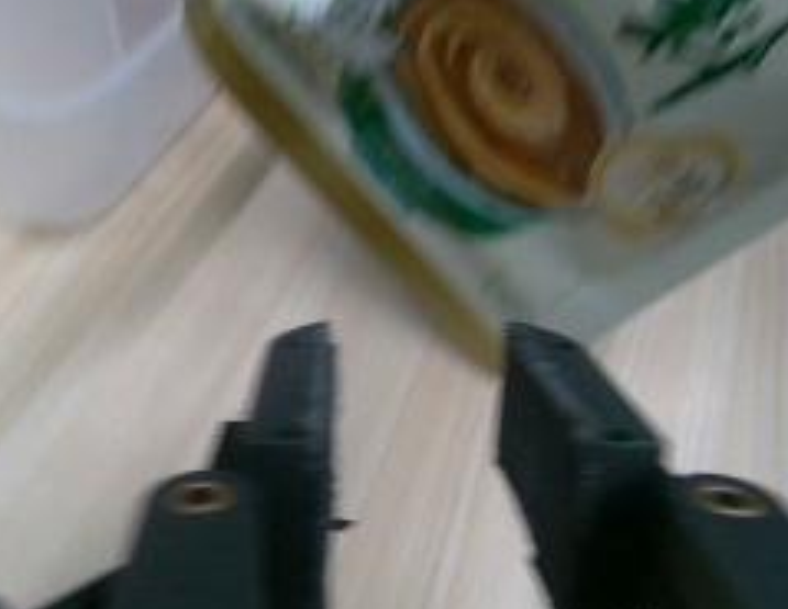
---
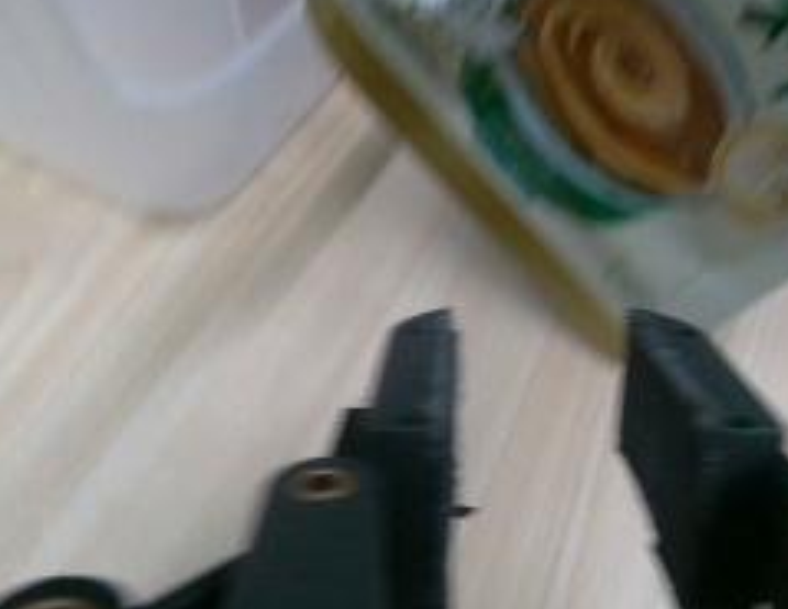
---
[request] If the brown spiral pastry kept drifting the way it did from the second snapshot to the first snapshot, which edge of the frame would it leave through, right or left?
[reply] left
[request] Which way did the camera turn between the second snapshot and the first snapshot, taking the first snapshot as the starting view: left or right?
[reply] left
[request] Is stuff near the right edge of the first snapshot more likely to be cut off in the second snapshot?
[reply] yes
